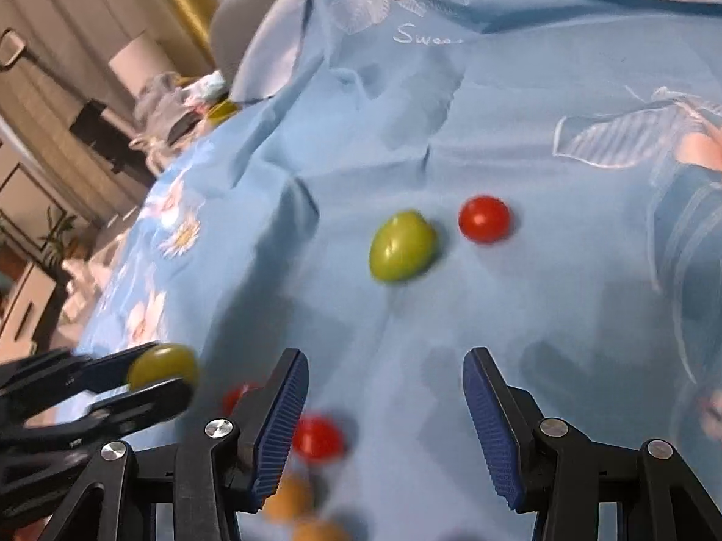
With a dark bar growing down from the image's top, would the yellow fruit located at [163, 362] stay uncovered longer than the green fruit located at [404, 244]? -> yes
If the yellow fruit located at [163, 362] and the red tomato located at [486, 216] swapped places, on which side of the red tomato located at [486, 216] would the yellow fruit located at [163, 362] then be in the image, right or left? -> right
